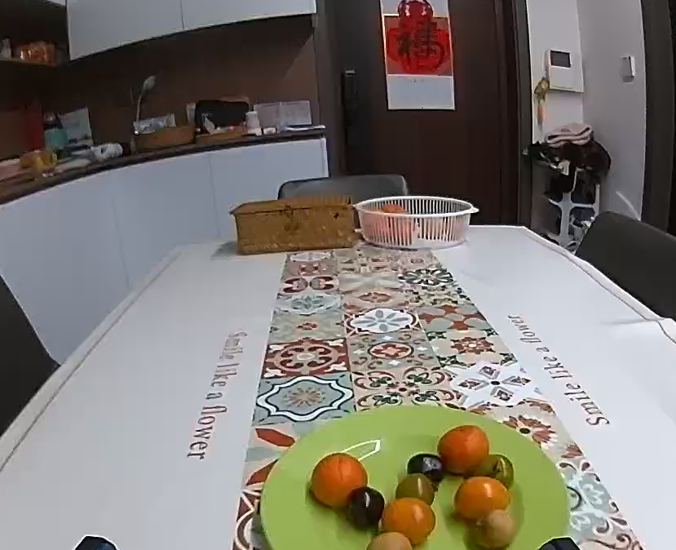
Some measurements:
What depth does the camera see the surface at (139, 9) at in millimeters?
1710
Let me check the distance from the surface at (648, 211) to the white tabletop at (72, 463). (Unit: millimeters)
2031
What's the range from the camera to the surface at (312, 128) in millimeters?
2057
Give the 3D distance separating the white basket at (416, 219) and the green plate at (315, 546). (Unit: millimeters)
785
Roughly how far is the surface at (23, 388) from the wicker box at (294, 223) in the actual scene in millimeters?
700
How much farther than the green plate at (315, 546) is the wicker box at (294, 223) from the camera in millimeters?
775
